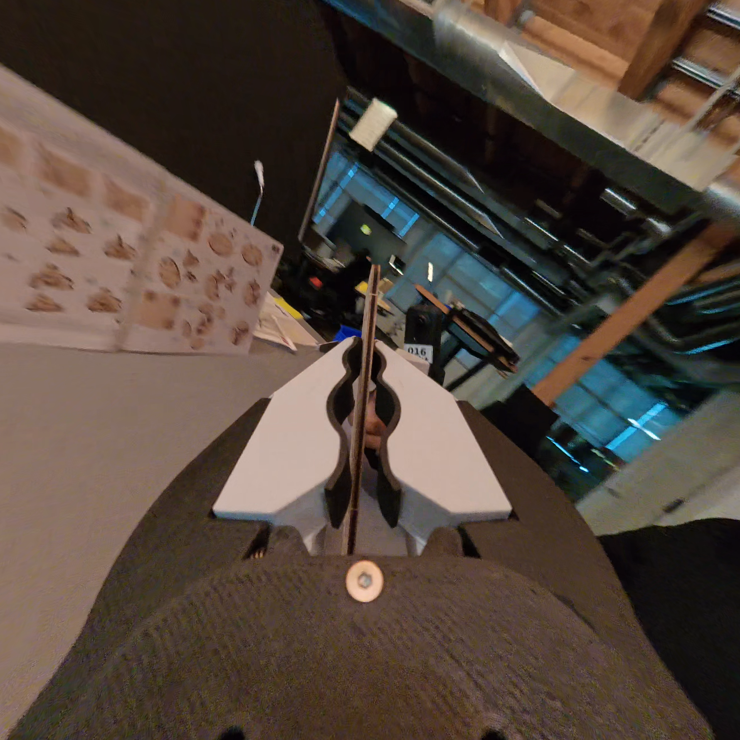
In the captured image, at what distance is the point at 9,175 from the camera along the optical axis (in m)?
0.20

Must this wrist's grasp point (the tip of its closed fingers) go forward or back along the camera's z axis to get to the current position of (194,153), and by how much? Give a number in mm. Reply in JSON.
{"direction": "forward", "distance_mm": 154}

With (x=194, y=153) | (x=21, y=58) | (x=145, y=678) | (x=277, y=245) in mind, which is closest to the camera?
(x=145, y=678)

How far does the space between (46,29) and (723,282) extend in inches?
131.25

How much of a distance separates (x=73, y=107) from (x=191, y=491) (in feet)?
1.04

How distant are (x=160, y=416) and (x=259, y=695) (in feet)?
0.93

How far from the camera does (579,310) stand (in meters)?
4.43

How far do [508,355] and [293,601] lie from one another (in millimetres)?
1809

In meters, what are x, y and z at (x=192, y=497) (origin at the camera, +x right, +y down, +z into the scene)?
(-0.038, 0.028, 0.067)

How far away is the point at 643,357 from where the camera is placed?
15.296ft

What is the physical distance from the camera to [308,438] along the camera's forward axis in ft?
0.27

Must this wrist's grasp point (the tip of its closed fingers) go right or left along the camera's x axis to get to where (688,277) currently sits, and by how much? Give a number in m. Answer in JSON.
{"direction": "right", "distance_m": 2.428}

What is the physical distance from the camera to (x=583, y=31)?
2508mm

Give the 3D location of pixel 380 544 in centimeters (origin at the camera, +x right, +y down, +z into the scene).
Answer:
(1.2, 19.0, 33.8)

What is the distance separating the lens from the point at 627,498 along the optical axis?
3.09 metres

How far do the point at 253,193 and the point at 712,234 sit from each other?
3.40 m

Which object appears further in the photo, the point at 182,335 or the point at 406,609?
the point at 182,335

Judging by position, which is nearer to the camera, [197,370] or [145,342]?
[145,342]

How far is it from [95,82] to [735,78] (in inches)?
130.61

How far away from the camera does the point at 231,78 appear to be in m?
0.32

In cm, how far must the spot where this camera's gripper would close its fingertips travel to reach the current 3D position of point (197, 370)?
28.2

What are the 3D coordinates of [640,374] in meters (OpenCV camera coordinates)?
(4.336, 0.065, 4.971)

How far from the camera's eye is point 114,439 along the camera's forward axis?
0.22 m

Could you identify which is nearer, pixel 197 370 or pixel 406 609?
pixel 406 609

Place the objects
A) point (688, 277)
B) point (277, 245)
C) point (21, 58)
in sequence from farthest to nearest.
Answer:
point (688, 277) → point (277, 245) → point (21, 58)

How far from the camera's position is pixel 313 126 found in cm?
44.3

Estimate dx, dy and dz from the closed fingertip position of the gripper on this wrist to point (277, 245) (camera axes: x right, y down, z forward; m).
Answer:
(-0.129, -0.159, 0.281)
